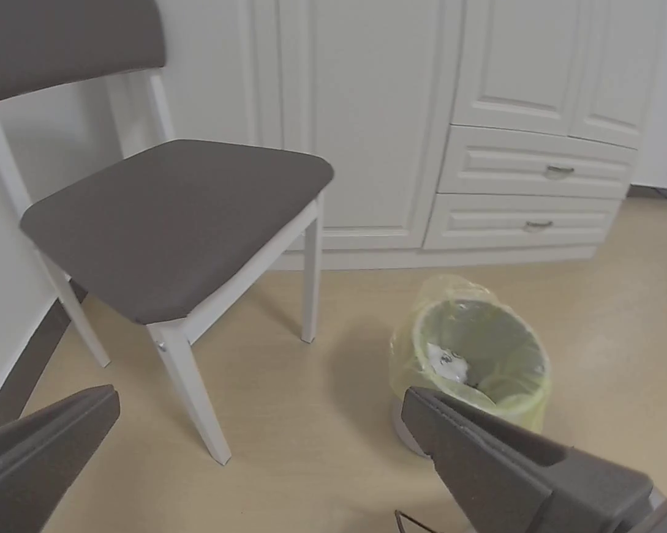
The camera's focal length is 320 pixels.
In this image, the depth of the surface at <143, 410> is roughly 22 in.
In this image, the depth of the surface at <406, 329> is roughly 20 in.
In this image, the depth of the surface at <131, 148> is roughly 24 in.
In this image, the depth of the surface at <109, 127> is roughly 29 in.
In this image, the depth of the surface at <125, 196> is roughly 14 in.
